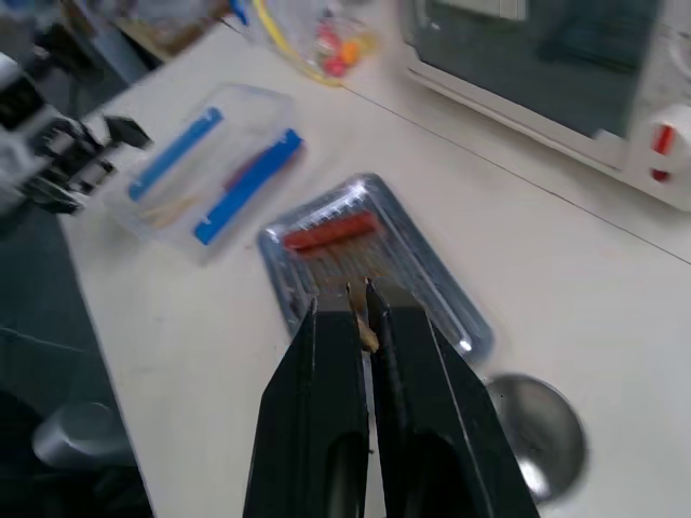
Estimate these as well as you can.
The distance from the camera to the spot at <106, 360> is 43.0cm.
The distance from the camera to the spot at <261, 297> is 40.2cm.
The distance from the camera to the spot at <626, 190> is 34.5cm.
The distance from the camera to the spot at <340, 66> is 56.5cm.
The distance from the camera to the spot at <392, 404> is 6.6cm.
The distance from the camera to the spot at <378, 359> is 7.7cm.
